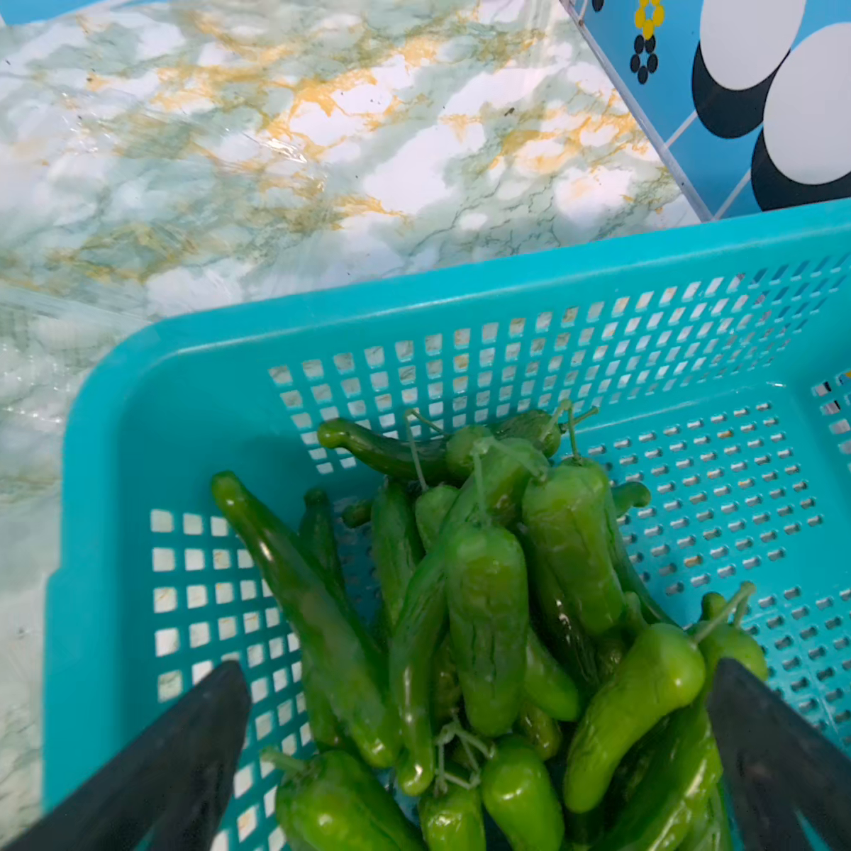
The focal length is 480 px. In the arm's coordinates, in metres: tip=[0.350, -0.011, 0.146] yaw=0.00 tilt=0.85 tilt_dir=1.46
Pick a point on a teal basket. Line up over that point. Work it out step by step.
Teal basket: at (847, 379)
Going straight down, the gripper lands at: (443, 665)
Offset right in the picture: about 0.216 m
Offset up in the picture: about 0.125 m
Picture right, in the arm's axes = (cos(yaw), sin(yaw)) = (cos(0.00), sin(0.00)) = (1.000, 0.000)
Picture up, in the arm's axes = (-sin(yaw), cos(yaw)) = (0.000, 1.000)
Move = offset right * picture right + offset up * picture up = 0.216 * (1.000, 0.000) + 0.125 * (0.000, 1.000) = (0.216, 0.125) m
Goal = tip + move = (0.350, -0.011) + (0.216, 0.125) = (0.566, 0.114) m
Distance to move = sqrt(0.216^2 + 0.125^2) = 0.250 m
Already lined up (within 0.02 m)? 0.250 >= 0.02, so no
